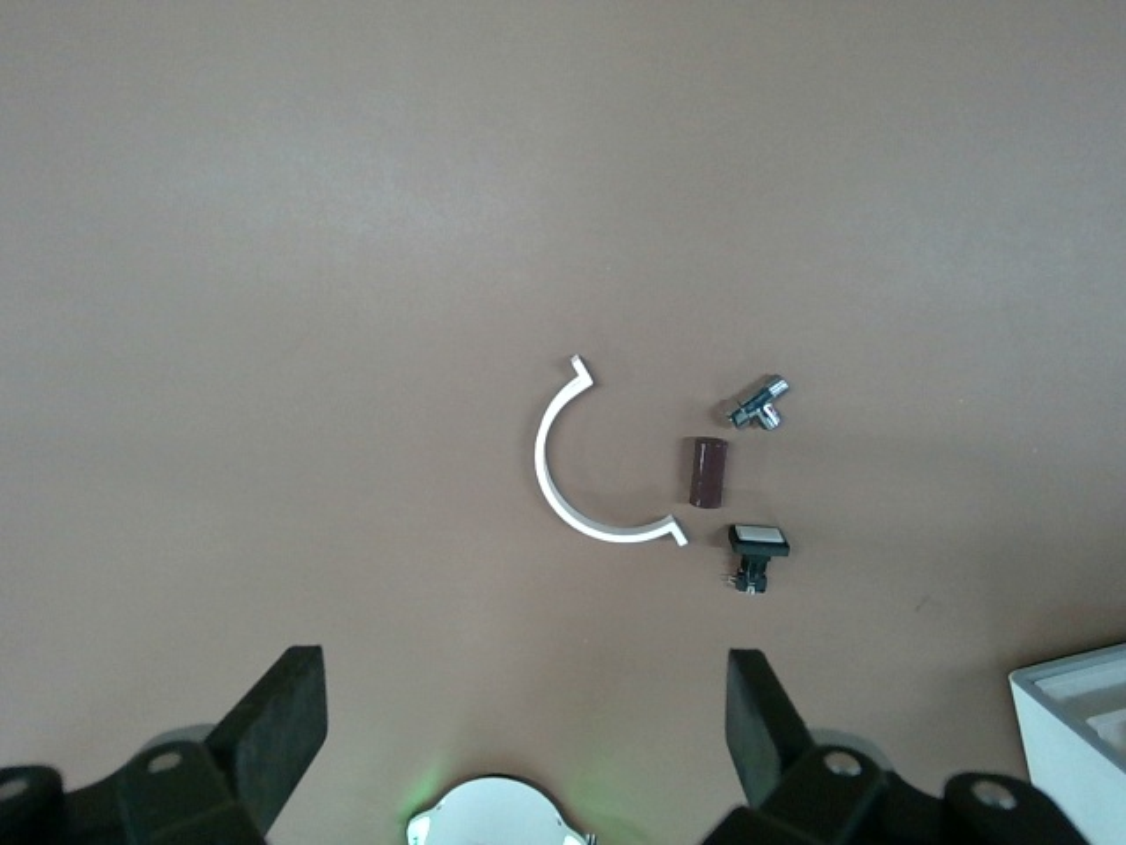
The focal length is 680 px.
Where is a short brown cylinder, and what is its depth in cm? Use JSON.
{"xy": [706, 472], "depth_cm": 61.4}
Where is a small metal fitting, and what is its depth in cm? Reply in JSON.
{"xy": [760, 405], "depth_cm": 60.6}
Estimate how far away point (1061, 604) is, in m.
0.654
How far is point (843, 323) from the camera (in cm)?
60.7
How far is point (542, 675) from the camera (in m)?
0.683
